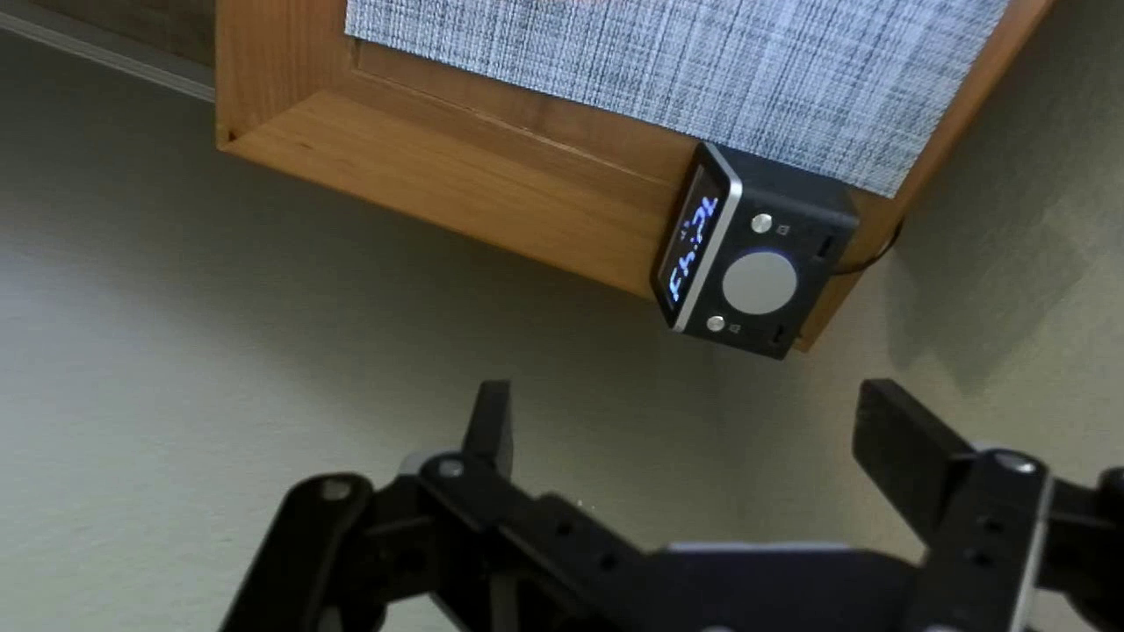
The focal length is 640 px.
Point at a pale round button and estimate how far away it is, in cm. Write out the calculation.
Location: (759, 282)
Opposite edges: (726, 299), (792, 266)
Size in pixels = √((792 − 726)² + (299 − 266)²) = 74 px
Real size ≈ 3.8 cm
Depth = focal length × real size ÷ size in pixels = 640 × 3.8 ÷ 74 = 32.9 cm
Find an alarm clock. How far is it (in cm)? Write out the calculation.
Location: (762, 225)
Opposite edges: (721, 343), (783, 164)
Size in pixels = √((783 − 721)² + (343 − 164)²) = 189 px
Real size ≈ 10.5 cm
Depth = focal length × real size ÷ size in pixels = 640 × 10.5 ÷ 189 = 35.6 cm
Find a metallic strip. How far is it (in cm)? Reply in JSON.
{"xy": [720, 159], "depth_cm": 34.2}
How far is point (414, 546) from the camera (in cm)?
11.3
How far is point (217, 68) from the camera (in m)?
0.38
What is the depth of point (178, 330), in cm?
59.4
